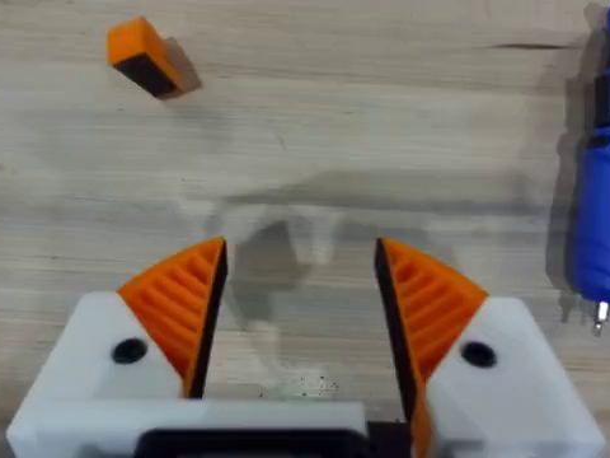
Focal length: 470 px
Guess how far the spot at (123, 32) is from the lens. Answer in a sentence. The distance between the lens and the spot at (123, 32) is 25.9 centimeters.
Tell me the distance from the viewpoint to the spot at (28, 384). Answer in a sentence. The photo places the spot at (28, 384) at a depth of 33.6 centimeters.
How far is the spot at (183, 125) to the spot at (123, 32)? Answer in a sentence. Taking depth into account, the spot at (183, 125) and the spot at (123, 32) are 7.7 centimeters apart.
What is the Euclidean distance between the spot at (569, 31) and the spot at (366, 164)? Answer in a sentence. The direct distance between the spot at (569, 31) and the spot at (366, 164) works out to 17.0 centimeters.
